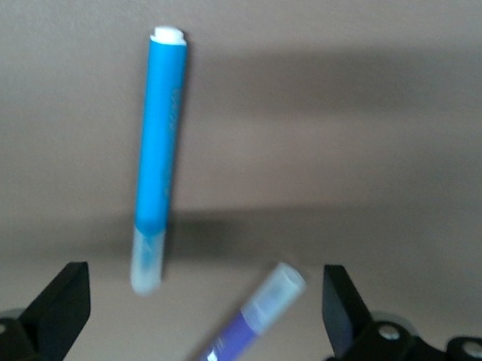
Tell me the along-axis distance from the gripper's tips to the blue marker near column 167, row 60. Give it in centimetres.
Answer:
Approx. 1.8 cm.
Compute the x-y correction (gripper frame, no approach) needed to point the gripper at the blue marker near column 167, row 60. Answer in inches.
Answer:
Move the gripper 0.8 in to the left and 3.5 in up.
